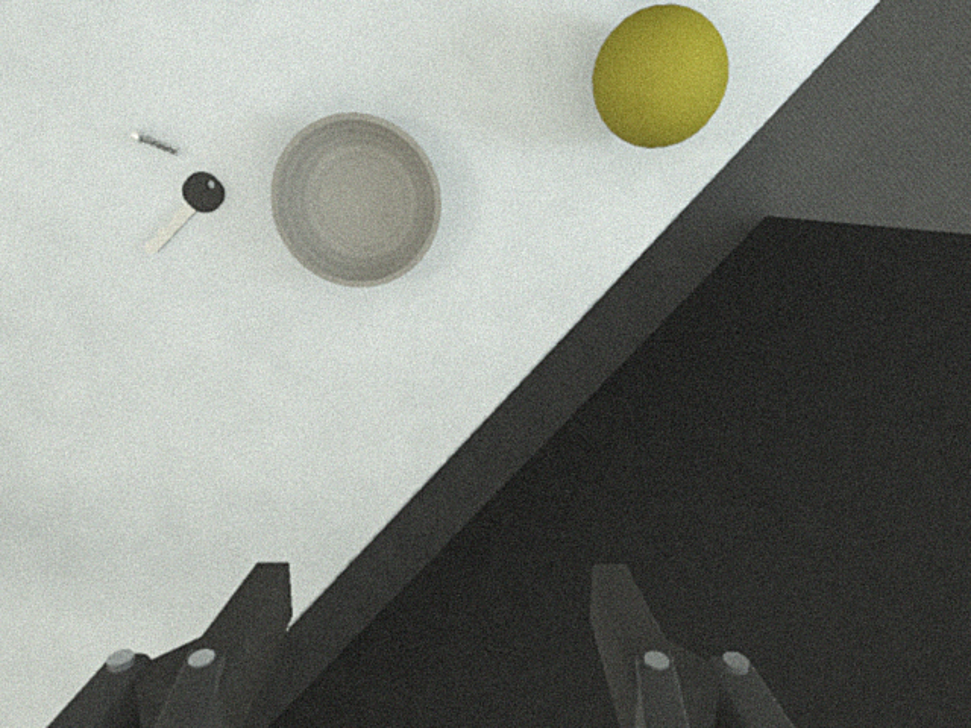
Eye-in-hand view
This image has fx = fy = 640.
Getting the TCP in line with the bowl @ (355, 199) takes 5.0 cm left and 9.7 cm up.
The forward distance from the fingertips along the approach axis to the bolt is 17.6 cm.
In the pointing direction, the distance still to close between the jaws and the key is 17.8 cm.
